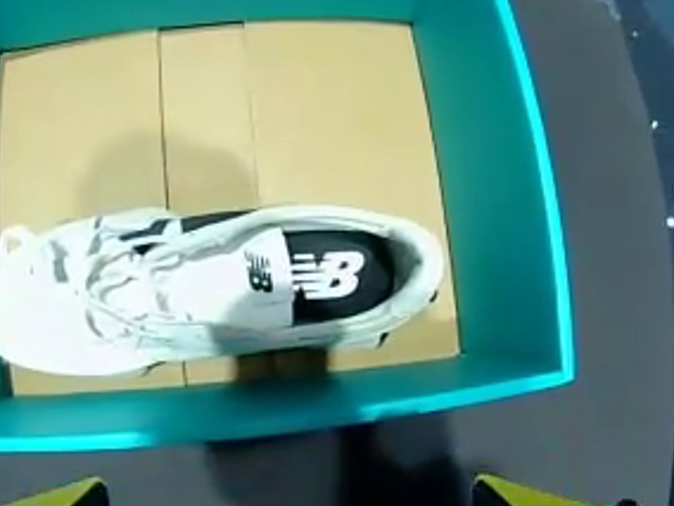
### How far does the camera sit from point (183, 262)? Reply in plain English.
Point (183, 262) sits 26.5 cm from the camera.

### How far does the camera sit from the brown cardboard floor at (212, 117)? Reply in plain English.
The brown cardboard floor at (212, 117) sits 36.6 cm from the camera.

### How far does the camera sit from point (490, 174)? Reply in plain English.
Point (490, 174) sits 32.1 cm from the camera.

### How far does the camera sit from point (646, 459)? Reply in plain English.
Point (646, 459) sits 42.2 cm from the camera.

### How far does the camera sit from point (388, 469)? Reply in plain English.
Point (388, 469) sits 36.5 cm from the camera.

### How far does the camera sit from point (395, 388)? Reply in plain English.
Point (395, 388) sits 26.6 cm from the camera.

